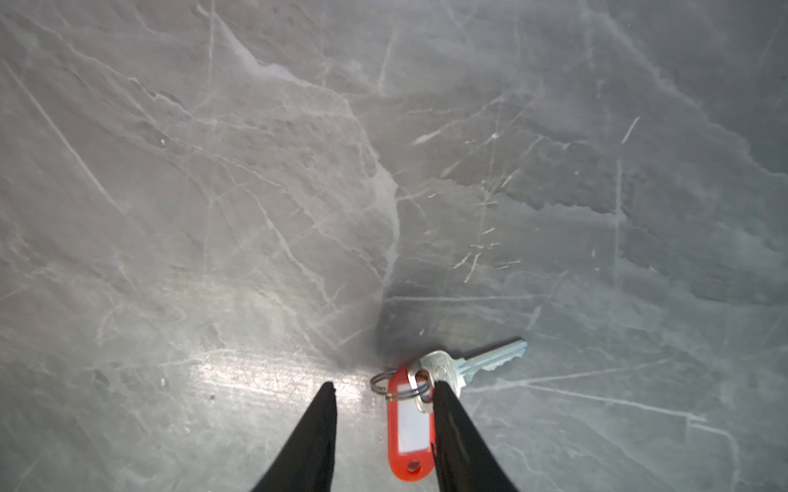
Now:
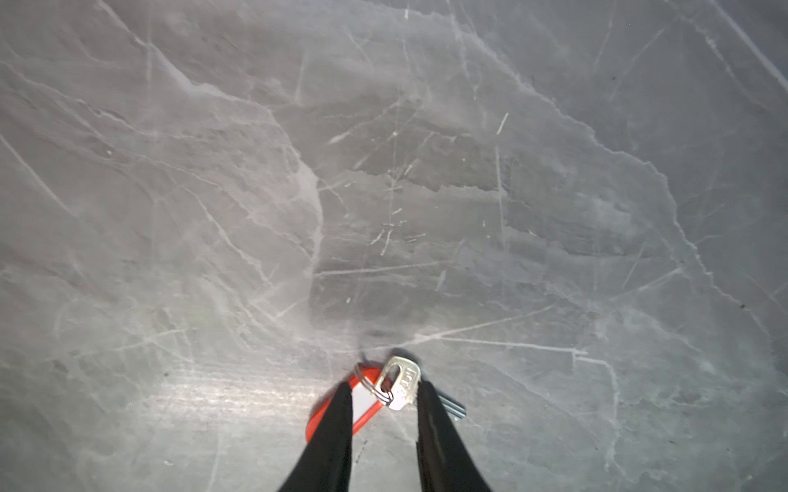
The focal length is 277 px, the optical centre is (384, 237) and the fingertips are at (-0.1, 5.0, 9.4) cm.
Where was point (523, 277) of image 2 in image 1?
[636, 322]
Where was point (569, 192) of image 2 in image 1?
[707, 221]
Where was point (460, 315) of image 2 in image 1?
[553, 361]
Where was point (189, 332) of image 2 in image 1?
[240, 353]
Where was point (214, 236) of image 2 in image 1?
[273, 246]
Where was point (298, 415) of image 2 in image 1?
[354, 457]
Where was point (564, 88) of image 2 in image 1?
[717, 88]
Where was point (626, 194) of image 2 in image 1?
[780, 228]
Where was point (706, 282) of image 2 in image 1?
out of view
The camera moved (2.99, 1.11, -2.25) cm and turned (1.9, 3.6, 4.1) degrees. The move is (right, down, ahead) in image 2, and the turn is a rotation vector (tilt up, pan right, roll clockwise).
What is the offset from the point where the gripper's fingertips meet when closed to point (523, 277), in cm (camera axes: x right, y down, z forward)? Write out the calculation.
In image 1: (636, 322)
Lens distortion: small
Without the rotation = (636, 322) rotated by (-1.9, -3.6, -4.1) degrees = (613, 310)
Shift in x = 613 − 523 = 90 px
Pixels from centre = 613 − 384 = 229 px
Depth = (focal length × move right − pixels from centre × move ahead) / shift = (277 × 2.99 − 229 × (-2.25)) / 90 = (828.23 − (-515.25)) / 90 = 1343.48 / 90 = 14.9 cm
Right of the camera ≈ 7.5 cm
Down from the camera ≈ 2.0 cm
Offset = (right, down, depth) − fingertips = (7.5, 2.0, 14.9) − (-0.1, 5.0, 9.4) = (7.6, -3.0, 5.5) cm
Between the fingers? no
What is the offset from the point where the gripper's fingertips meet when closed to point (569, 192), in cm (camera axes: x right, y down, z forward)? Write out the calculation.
In image 1: (707, 221)
Lens distortion: small
Without the rotation = (707, 221) rotated by (-1.9, -3.6, -4.1) degrees = (666, 210)
Shift in x = 666 − 569 = 97 px
Pixels from centre = 666 − 384 = 282 px
Depth = (focal length × move right − pixels from centre × move ahead) / shift = (277 × 2.99 − 282 × (-2.25)) / 97 = (828.23 − (-634.5)) / 97 = 1462.73 / 97 = 15.1 cm
Right of the camera ≈ 10.1 cm
Down from the camera ≈ -2.3 cm
Offset = (right, down, depth) − fingertips = (10.1, -2.3, 15.1) − (-0.1, 5.0, 9.4) = (10.2, -7.3, 5.7) cm
Between the fingers? no
